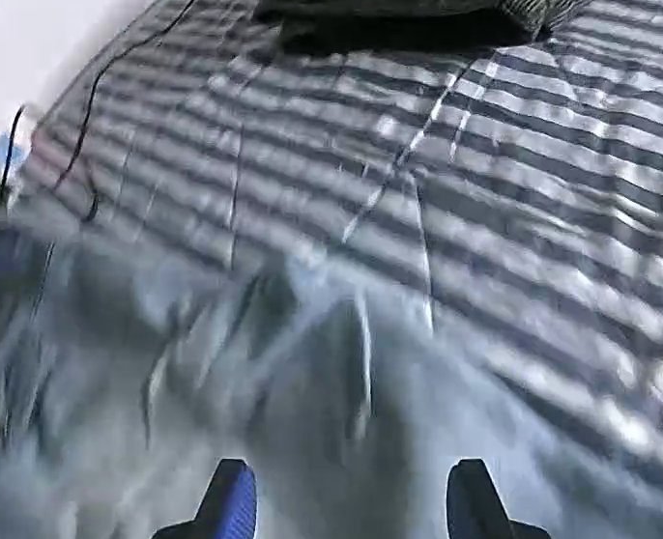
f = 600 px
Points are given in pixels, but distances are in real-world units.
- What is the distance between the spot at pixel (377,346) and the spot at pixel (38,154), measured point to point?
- It's about 46.8cm.
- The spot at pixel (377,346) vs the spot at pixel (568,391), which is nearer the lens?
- The spot at pixel (568,391) is closer.
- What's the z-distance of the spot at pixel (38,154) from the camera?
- I'd say 55.5cm.
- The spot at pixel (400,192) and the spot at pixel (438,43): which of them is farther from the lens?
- The spot at pixel (438,43), I'd say.
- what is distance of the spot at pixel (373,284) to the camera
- Maybe 27.9cm.
